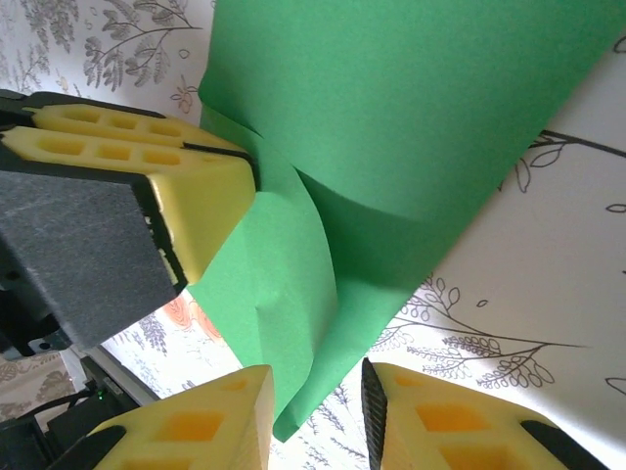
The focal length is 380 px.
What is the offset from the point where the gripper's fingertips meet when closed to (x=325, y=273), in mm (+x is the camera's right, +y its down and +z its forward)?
(2, -24, 19)

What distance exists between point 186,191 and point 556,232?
83 millimetres

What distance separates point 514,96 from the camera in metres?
0.07

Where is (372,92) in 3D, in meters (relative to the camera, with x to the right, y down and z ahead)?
(0.013, -0.033, 0.090)

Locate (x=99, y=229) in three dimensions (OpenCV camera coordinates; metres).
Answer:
(-0.051, -0.001, 0.090)

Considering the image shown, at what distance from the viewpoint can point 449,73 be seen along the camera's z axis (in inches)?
3.04

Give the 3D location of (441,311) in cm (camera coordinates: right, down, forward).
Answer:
(3.2, 2.0, 9.8)

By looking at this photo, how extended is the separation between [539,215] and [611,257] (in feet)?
0.05

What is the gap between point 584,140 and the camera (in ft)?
0.22

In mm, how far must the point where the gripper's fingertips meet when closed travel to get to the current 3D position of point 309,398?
55

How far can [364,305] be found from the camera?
0.368ft

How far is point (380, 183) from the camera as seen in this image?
0.313 feet

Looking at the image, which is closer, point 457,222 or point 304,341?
point 457,222

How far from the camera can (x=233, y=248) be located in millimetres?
148

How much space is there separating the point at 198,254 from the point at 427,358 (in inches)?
2.77

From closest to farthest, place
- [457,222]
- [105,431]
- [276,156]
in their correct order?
[105,431], [457,222], [276,156]

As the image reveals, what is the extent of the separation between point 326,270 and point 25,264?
0.07 meters

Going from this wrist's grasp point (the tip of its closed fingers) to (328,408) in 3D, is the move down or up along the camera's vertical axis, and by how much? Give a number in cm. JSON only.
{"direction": "down", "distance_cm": 3.3}

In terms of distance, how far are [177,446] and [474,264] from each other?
70mm

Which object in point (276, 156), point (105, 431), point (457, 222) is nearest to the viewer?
point (105, 431)

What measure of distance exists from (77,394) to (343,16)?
506mm

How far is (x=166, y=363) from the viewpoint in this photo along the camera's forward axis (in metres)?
0.27

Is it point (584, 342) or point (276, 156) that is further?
point (276, 156)

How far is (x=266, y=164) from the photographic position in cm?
12.0

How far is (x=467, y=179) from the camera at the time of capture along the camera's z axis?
0.08 meters

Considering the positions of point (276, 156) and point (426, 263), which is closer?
point (426, 263)

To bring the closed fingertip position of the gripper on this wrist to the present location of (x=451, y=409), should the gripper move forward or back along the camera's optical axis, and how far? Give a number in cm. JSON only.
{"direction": "back", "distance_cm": 2.2}
